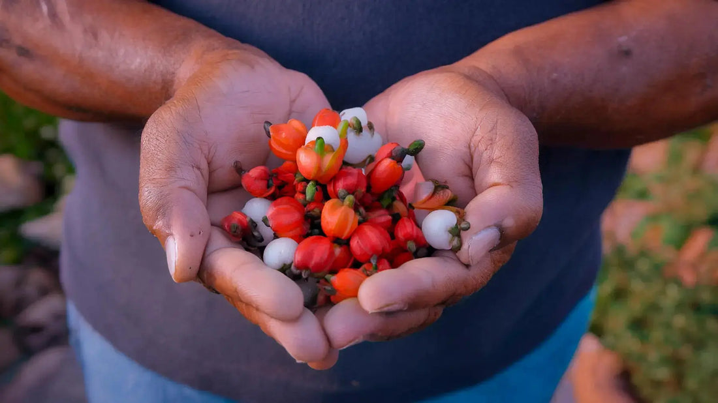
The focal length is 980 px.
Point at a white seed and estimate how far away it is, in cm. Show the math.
Location: (258, 215)
Edges: (252, 198), (267, 243)
Size in pixels = √((267 − 252)² + (243 − 198)²) = 47 px
True size ≈ 1.8 cm
Depth = focal length × true size / size in pixels = 980 × 1.8 / 47 = 37.5 cm
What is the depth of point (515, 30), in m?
0.405
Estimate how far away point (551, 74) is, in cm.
39.4
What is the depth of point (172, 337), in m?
0.423
